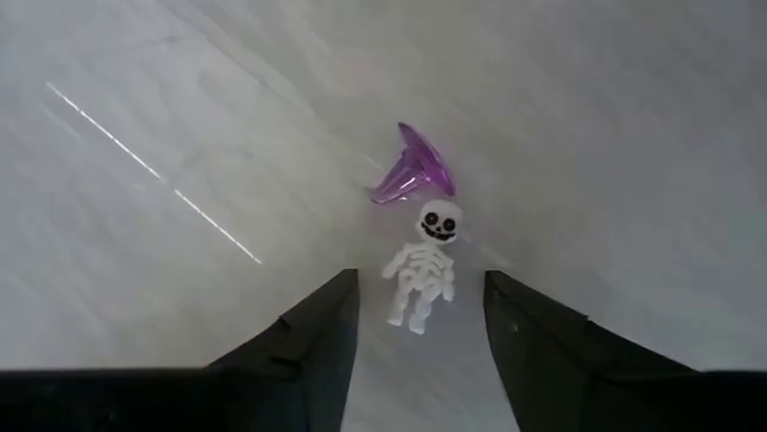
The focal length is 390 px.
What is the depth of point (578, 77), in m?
0.106
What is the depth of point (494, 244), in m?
0.104
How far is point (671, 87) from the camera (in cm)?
10.5
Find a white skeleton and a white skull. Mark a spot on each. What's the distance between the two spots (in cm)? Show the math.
White skeleton: at (427, 276), depth: about 9.3 cm
White skull: at (438, 226), depth: about 9.5 cm
Gap in the image plane: about 1.2 cm
Depth gap = 9.5 - 9.3 = 0.2 cm
Total distance = sqrt(gap in the image plane^2 + depth gap^2) = sqrt(1.2^2 + 0.2^2) = 1.2 cm
